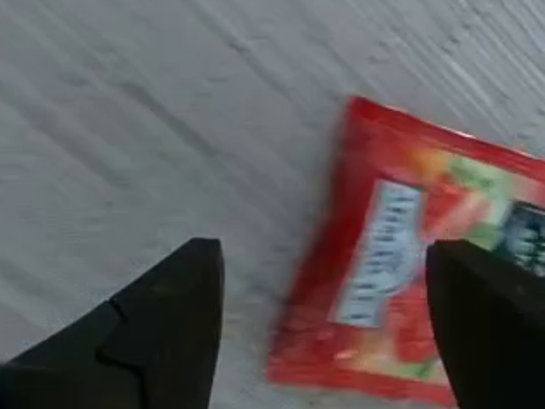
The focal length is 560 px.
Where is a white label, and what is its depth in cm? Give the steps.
Pixel: (390, 250)
Edges: (365, 326), (411, 188)
Span in the image = sqrt((411 - 365)**2 + (326 - 188)**2) = 145 px
Physical span ~ 3.2 cm
Distance from the camera = focal length * physical span / span in the image = 560 * 3.2 / 145 = 12.4 cm
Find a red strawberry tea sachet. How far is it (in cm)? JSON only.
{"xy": [431, 186], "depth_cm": 12.2}
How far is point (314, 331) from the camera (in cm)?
12.3
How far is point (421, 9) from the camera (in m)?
0.120
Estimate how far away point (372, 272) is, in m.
0.121
